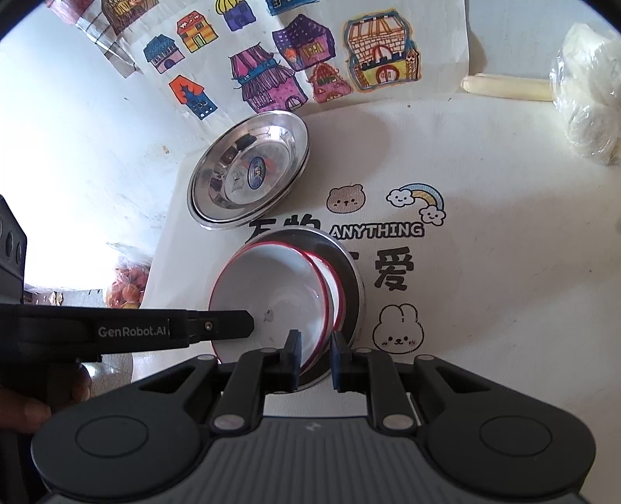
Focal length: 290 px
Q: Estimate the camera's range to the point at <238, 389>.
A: Roughly 2.7 inches.
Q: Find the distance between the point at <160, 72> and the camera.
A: Roughly 10.2 inches.
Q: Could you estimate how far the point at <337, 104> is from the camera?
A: Roughly 12.8 inches.
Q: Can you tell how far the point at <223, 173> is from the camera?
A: Roughly 13.4 inches.
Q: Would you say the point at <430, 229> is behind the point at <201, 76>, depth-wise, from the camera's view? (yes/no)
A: No.
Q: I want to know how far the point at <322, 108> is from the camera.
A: Roughly 13.0 inches.
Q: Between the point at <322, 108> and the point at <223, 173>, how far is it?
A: Roughly 6.0 inches.
